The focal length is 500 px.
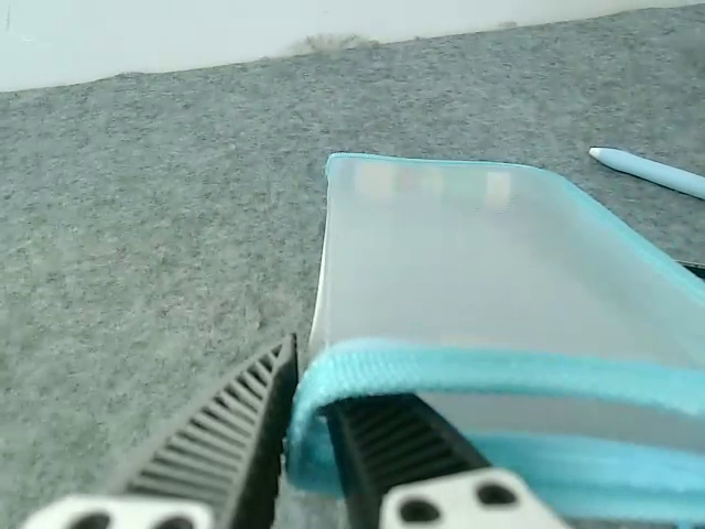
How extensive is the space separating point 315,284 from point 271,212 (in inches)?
2.05

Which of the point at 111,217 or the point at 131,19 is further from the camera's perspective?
the point at 131,19

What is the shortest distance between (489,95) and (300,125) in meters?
0.117

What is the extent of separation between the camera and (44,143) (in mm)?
297

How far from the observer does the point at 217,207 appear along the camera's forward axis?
0.851ft

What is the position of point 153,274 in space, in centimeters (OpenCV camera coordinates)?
(-9.4, 0.4, 23.7)

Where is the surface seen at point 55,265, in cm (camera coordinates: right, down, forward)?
(-14.4, -0.1, 24.3)

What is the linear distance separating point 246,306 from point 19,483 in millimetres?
107

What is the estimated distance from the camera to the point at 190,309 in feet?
0.737

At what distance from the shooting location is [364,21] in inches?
13.61

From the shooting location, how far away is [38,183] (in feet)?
0.910

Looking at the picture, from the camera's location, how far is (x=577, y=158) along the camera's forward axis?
0.269m

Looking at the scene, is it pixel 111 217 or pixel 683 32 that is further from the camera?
pixel 683 32

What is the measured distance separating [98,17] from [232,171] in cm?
14.8

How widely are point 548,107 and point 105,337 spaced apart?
267 mm

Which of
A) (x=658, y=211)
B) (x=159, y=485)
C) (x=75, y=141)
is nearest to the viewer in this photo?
(x=159, y=485)

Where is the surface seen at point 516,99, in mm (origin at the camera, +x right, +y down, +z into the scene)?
(99, -101, 300)

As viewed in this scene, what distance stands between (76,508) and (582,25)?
392mm

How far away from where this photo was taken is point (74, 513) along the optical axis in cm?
6.9

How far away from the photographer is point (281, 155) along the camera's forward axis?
28.0 cm

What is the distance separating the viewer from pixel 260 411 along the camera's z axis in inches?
3.88

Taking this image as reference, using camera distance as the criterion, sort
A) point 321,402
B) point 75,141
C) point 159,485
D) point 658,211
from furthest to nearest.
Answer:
point 75,141
point 658,211
point 321,402
point 159,485

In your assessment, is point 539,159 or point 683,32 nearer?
point 539,159
